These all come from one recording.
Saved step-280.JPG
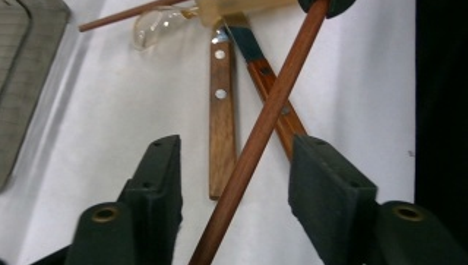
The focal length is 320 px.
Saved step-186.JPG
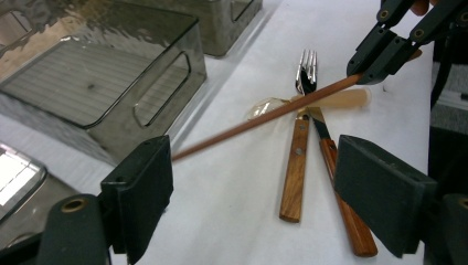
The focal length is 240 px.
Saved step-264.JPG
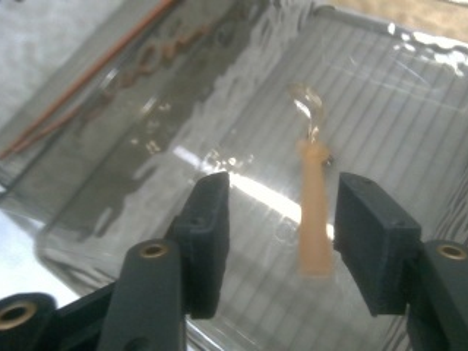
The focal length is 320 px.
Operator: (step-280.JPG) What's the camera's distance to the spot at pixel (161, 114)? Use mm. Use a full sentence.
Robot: The depth at the spot at pixel (161, 114) is 201 mm.
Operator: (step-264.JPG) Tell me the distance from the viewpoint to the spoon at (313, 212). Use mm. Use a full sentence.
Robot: Along the camera's viewing axis, the spoon at (313, 212) is 191 mm out.
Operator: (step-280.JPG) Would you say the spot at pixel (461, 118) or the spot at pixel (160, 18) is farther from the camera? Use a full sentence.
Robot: Comparing how far the spot at pixel (461, 118) and the spot at pixel (160, 18) are from the camera, the farther is the spot at pixel (160, 18).
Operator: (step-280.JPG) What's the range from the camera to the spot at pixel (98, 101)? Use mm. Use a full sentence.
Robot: The range from the camera to the spot at pixel (98, 101) is 210 mm.
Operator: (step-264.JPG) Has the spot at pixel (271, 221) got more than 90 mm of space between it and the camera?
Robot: Yes.
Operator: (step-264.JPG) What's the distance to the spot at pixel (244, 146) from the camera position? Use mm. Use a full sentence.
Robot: Seen from the camera, the spot at pixel (244, 146) lies at a depth of 226 mm.
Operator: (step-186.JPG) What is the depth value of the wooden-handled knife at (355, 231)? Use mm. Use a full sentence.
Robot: Relative to the camera, the wooden-handled knife at (355, 231) sits at a depth of 173 mm.
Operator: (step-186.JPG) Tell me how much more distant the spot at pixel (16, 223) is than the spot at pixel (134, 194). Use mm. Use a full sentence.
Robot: The front-to-back separation from the spot at pixel (134, 194) back to the spot at pixel (16, 223) is 69 mm.
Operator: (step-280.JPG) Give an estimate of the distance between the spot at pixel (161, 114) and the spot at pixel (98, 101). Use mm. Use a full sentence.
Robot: The spot at pixel (161, 114) and the spot at pixel (98, 101) sit about 48 mm from each other.
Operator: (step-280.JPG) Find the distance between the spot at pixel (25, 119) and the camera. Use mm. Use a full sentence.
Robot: From where the picture was taken, the spot at pixel (25, 119) is about 203 mm away.
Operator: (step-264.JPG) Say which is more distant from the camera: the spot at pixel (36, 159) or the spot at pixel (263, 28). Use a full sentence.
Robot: Of the spot at pixel (36, 159) and the spot at pixel (263, 28), the more remote from the camera is the spot at pixel (263, 28).
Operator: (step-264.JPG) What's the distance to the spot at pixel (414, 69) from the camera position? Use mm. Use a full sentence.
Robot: The spot at pixel (414, 69) sits 219 mm from the camera.
